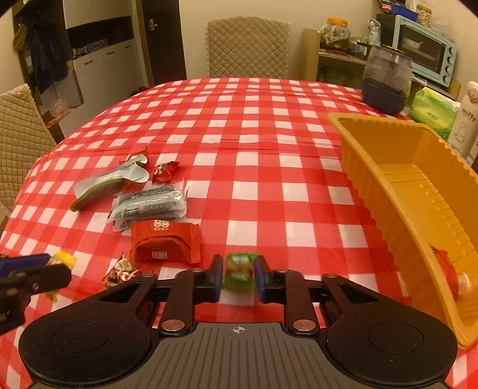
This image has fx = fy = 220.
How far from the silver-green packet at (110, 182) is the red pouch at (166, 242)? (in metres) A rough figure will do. 0.12 m.
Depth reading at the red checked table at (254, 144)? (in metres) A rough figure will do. 0.30 m.
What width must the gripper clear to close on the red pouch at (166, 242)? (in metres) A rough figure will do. 0.04 m.
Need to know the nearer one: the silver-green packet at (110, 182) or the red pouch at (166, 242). The red pouch.
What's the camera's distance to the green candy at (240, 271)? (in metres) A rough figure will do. 0.13 m.
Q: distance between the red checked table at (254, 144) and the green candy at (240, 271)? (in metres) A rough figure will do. 0.22 m.
